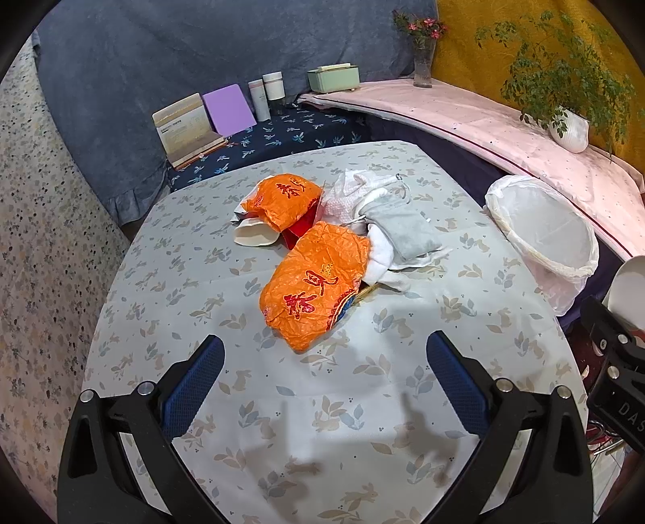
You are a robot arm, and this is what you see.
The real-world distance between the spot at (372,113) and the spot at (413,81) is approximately 68.5 centimetres.
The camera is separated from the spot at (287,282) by 25.8 centimetres.
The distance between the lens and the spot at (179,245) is 38.4 centimetres.
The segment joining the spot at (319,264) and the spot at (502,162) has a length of 47.6 centimetres.
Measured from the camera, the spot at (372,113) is 67.2 centimetres away.
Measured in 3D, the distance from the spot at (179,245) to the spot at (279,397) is 31.7 centimetres.
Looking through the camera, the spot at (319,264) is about 27.5 centimetres away.
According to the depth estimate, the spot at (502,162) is 41.1 centimetres from the camera.
